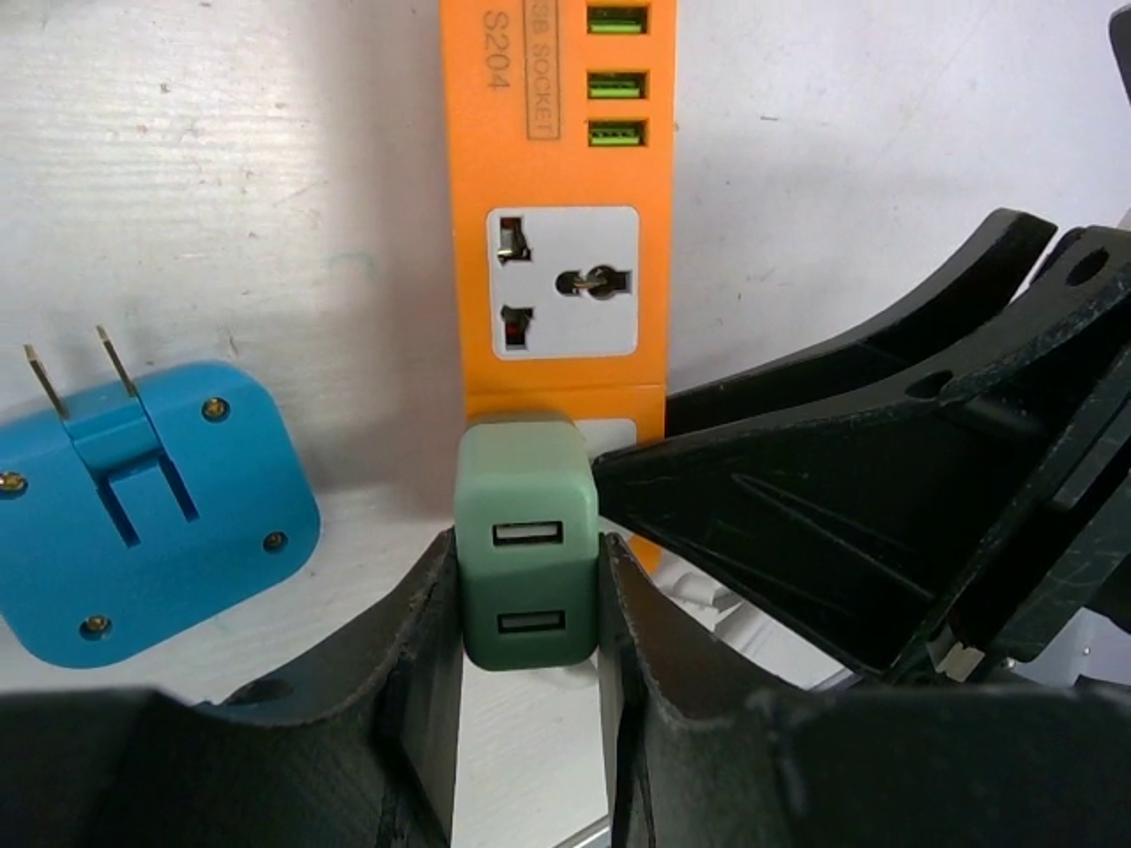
<question>Once the image is turned upside down by a half-turn rotation, is the blue adapter on the right or left of the green USB plug?
Options: right | left</question>
<answer>right</answer>
<question>With x increasing rightward in the image, would sorting the list [the green USB plug, the blue adapter] by descending x leave it unchanged?
Options: yes | no</question>
<answer>yes</answer>
